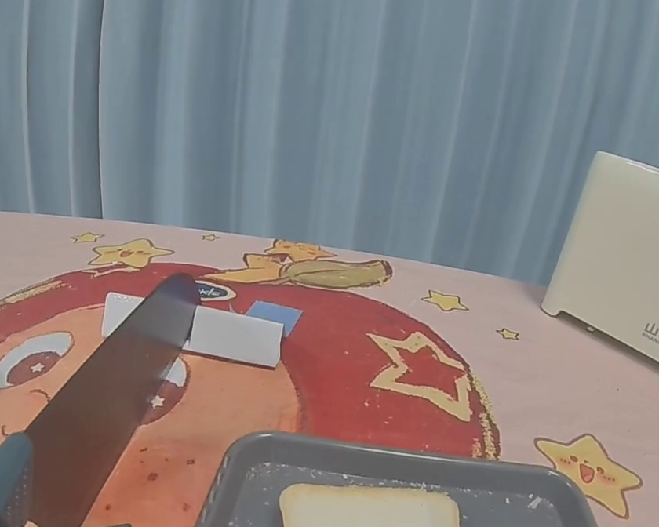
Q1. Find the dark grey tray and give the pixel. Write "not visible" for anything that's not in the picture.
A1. (x=519, y=515)

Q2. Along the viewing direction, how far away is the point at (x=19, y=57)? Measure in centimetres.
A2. 90.8

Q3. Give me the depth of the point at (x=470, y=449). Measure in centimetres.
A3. 18.5

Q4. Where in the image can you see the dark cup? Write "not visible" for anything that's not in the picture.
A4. not visible

